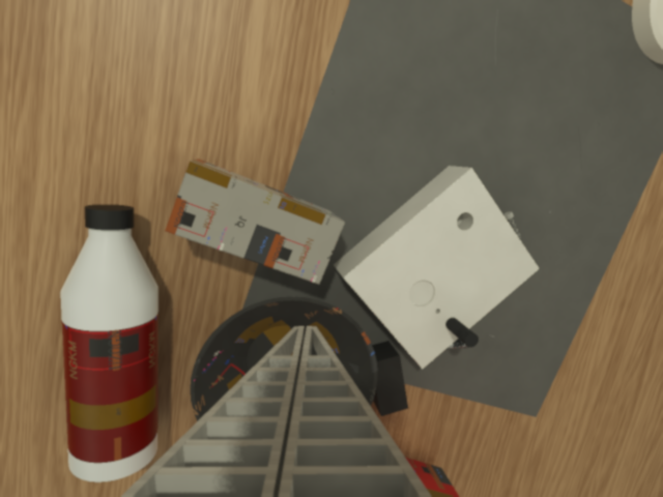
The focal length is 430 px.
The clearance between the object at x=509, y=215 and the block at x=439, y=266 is 1.2 centimetres.
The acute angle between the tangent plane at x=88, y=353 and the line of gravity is 77°.
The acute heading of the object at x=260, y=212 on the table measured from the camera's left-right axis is 23°.
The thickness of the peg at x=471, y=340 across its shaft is 1.1 centimetres.
